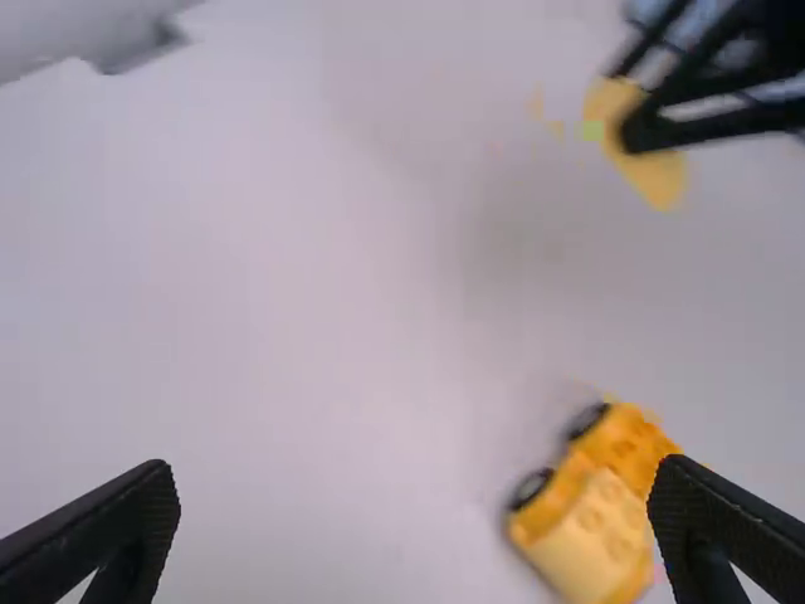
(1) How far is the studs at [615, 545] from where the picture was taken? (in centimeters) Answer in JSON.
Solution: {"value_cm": 20.3}
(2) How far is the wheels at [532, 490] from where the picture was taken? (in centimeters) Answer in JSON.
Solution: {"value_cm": 23.1}
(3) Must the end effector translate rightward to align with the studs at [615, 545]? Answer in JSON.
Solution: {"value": true}
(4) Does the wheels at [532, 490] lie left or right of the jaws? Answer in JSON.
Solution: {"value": "right"}
